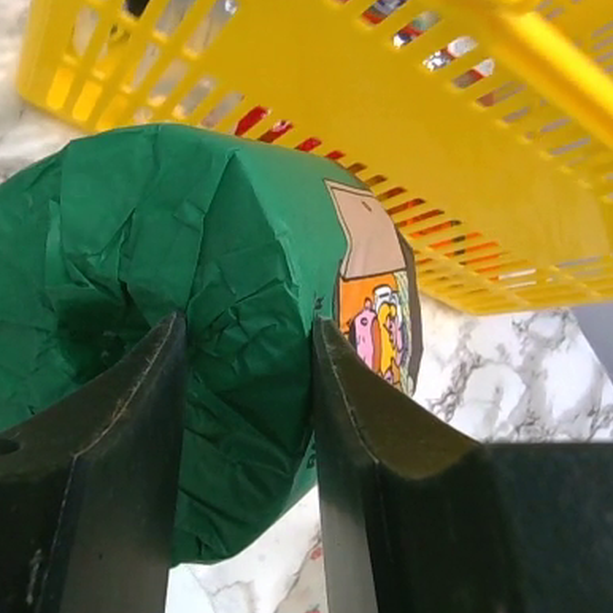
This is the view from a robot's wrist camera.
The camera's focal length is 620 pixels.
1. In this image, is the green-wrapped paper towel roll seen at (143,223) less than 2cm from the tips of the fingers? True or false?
False
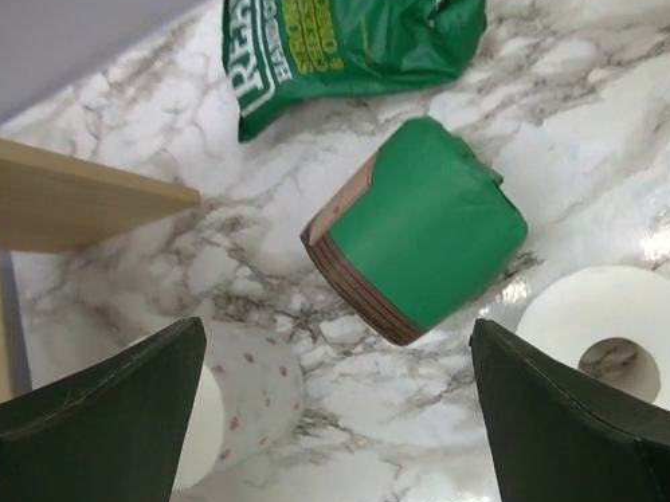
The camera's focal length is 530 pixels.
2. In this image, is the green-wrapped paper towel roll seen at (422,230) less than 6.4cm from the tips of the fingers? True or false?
False
